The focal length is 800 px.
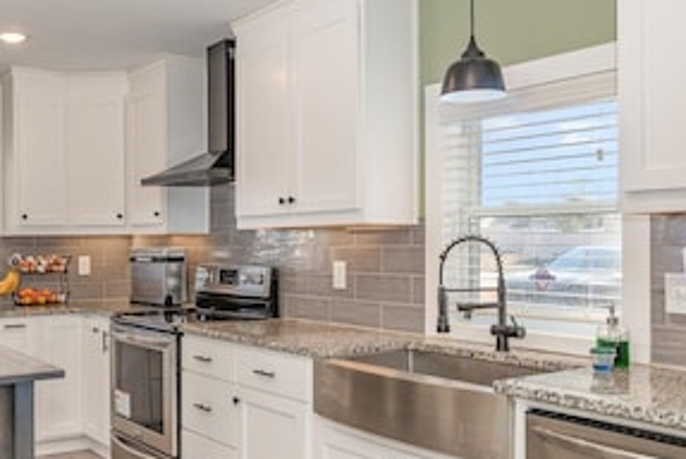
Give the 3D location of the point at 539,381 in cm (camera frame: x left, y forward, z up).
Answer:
(-52, 234, -42)

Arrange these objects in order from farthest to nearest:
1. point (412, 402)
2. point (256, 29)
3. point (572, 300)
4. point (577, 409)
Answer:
1. point (256, 29)
2. point (572, 300)
3. point (412, 402)
4. point (577, 409)

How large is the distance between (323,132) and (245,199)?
66cm

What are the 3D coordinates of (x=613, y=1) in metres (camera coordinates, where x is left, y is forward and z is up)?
(-0.86, 2.82, 0.75)

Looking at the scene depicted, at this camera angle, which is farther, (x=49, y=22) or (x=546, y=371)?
(x=49, y=22)

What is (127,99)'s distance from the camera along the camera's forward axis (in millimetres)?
4949

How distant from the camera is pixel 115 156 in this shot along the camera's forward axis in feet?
16.1

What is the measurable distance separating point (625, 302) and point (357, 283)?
126 centimetres

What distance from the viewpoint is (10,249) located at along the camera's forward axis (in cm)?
493

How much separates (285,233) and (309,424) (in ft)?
4.49

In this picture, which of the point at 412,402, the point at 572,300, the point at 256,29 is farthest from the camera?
the point at 256,29

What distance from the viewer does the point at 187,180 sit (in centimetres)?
435

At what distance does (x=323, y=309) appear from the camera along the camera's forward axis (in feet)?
12.8

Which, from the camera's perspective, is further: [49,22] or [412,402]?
[49,22]

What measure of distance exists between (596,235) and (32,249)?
355 centimetres

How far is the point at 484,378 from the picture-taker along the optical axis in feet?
9.87

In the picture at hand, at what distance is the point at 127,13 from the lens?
3.73m

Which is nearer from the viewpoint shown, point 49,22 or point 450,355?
point 450,355

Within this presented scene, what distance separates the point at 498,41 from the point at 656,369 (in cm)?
130

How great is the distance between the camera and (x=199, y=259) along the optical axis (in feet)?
16.0

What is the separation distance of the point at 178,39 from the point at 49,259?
5.82 ft

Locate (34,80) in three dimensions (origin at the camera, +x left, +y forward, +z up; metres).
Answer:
(1.92, 4.74, 0.94)

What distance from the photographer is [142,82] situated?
482 centimetres
